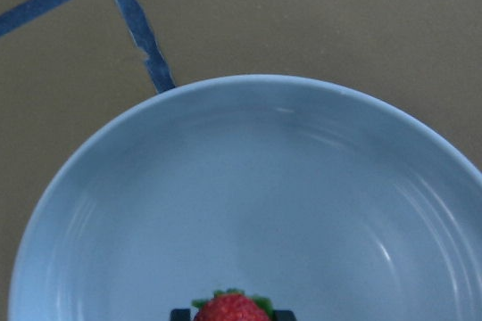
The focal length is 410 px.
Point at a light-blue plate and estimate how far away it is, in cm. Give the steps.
Pixel: (292, 190)
Edge pixels: (245, 76), (245, 289)
Span in the image = 289 − 76 = 213 px
Real span ≈ 9.6 cm
Distance from the camera = focal length × real span ÷ span in the image = 410 × 9.6 ÷ 213 = 18.5 cm
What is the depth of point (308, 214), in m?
0.181
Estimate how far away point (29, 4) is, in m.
0.212
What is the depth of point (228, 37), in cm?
19.4
